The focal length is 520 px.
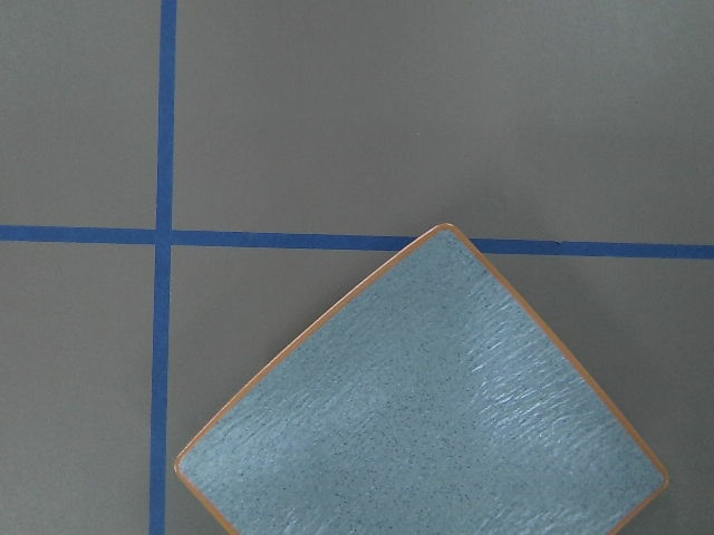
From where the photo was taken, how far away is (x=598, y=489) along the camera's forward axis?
1.013 feet

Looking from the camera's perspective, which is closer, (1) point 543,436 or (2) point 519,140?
(1) point 543,436

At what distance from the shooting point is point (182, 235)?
34.5 cm

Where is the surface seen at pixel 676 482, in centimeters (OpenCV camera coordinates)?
(23.2, 15.4, 37.4)

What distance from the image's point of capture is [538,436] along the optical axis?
31.4 centimetres

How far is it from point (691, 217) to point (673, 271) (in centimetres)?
4.1

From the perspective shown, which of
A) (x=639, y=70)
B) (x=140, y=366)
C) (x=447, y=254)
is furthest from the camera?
(x=639, y=70)

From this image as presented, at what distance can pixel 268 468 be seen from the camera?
300 millimetres

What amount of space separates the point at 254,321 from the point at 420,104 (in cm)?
18.7

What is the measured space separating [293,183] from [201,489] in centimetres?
19.6

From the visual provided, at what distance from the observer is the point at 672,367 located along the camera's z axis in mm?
373

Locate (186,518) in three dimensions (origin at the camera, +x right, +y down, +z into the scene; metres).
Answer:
(-0.115, 0.168, 0.348)

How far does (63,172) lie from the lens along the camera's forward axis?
0.339 m

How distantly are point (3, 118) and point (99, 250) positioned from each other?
0.344 feet

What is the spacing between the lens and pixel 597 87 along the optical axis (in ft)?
1.202

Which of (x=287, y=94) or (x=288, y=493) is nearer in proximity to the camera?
(x=288, y=493)

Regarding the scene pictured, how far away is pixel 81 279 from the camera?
341mm

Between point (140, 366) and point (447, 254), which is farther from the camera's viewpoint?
point (140, 366)

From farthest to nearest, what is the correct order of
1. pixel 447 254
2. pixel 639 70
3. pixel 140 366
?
pixel 639 70 → pixel 140 366 → pixel 447 254

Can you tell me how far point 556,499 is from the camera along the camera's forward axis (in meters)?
0.314

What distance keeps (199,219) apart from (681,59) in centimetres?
36.0

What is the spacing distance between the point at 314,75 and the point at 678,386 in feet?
1.117

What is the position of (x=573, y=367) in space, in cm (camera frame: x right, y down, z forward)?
(12.7, 5.7, 30.4)
